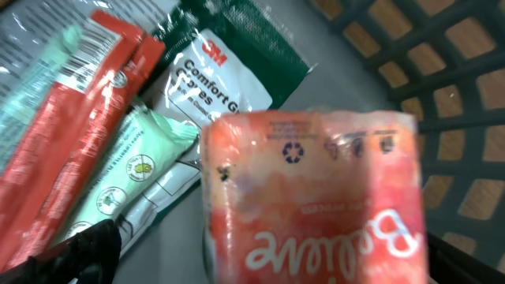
<question>Would a person facing the camera see the orange-pink packet located at (316, 222) to the right of the barcode located at (100, 39)?</question>
<answer>no</answer>
<question>If the barcode located at (100, 39) and the orange-pink packet located at (316, 222) were accidentally swapped, on which side of the barcode located at (100, 39) would the orange-pink packet located at (316, 222) then be, right or left?</question>
<answer>left</answer>
<question>Pulled directly away from the camera, would the orange-pink packet located at (316, 222) lead the way ahead of the barcode located at (100, 39)?</question>
<answer>no</answer>
<question>When a scanner sweeps this picture from top to bottom, does it reach the orange-pink packet located at (316, 222) later than the barcode located at (100, 39)?</question>
<answer>yes</answer>
<question>Using a camera frame where z increases straight out from the lens, is the z value of the barcode located at (100, 39) smaller than that of the orange-pink packet located at (316, 222)?</question>
<answer>no</answer>
